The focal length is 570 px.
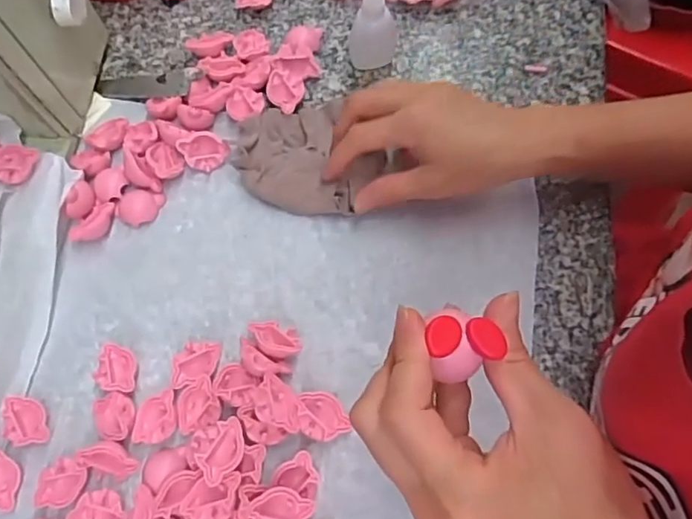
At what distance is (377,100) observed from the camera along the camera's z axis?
386 mm

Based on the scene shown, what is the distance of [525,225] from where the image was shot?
0.41 m

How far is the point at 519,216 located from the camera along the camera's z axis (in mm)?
409

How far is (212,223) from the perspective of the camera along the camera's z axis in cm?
41.7

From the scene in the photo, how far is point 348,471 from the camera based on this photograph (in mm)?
353

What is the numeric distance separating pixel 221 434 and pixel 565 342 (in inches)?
8.85

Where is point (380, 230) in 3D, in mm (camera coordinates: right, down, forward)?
(23, -20, 409)

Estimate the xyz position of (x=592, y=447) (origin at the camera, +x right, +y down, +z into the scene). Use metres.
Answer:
(0.087, 0.067, 0.210)

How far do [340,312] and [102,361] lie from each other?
0.16 meters

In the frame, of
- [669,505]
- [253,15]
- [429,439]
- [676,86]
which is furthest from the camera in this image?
[676,86]

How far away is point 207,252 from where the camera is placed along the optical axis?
405 millimetres

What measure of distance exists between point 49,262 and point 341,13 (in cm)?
30.5

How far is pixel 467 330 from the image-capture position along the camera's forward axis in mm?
225

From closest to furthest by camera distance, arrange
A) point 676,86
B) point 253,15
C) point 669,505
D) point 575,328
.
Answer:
point 669,505
point 575,328
point 253,15
point 676,86

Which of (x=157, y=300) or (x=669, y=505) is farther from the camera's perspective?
(x=157, y=300)

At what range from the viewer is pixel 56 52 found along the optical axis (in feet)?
1.36

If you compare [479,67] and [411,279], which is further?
[479,67]

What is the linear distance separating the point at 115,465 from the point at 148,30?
35.4 centimetres

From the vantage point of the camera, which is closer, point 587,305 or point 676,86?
point 587,305

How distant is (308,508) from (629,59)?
0.69 metres

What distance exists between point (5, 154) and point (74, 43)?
0.10m

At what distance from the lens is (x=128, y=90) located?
0.46m

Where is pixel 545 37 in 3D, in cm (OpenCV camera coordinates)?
(15.5, -17.4, 46.5)
